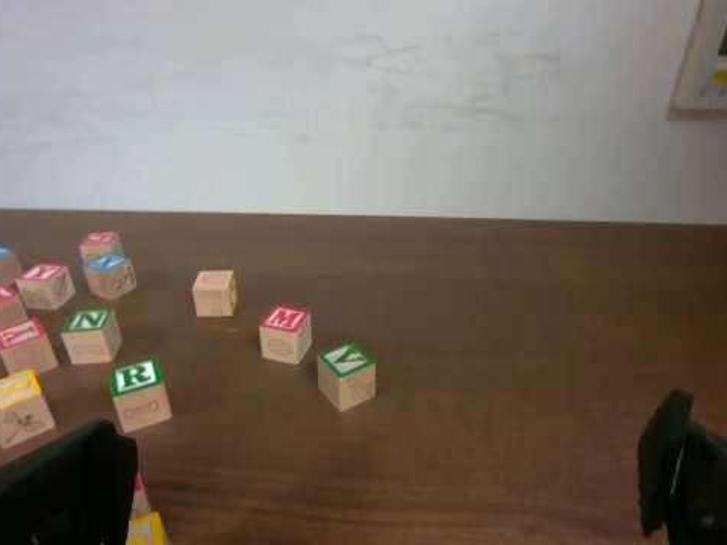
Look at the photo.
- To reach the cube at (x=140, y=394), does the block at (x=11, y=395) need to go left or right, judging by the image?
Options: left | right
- right
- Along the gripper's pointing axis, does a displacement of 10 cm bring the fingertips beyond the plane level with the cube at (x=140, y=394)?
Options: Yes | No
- No
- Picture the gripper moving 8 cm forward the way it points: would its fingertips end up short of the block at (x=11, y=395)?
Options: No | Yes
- Yes
